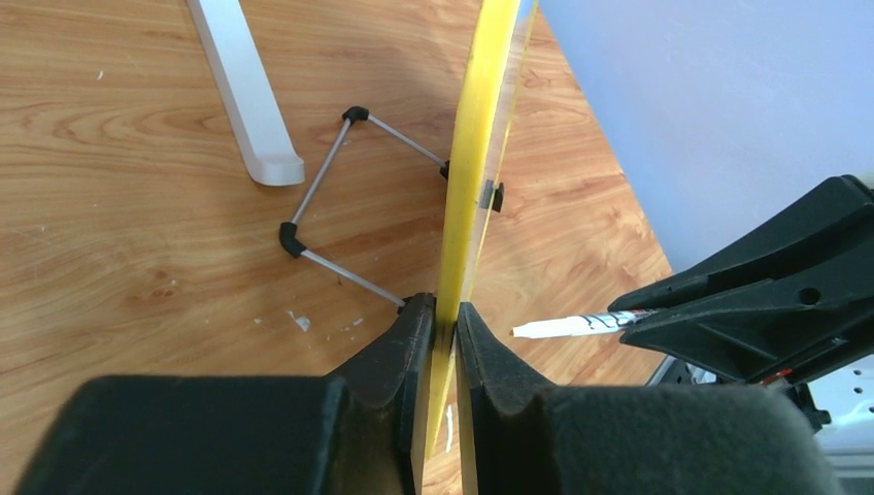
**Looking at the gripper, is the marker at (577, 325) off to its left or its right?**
right

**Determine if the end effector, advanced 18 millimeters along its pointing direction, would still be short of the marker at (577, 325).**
yes

